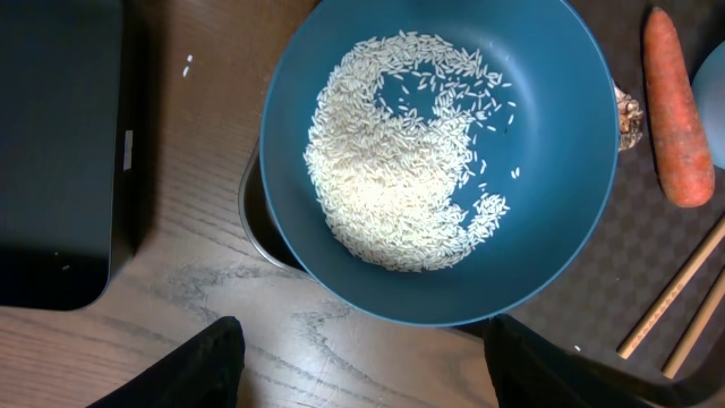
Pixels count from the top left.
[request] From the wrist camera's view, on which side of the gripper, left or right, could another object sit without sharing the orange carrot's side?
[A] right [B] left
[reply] [B]
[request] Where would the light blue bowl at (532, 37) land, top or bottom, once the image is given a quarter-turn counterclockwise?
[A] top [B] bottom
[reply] [A]
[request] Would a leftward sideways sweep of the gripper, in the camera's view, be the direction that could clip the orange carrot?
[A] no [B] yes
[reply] [A]
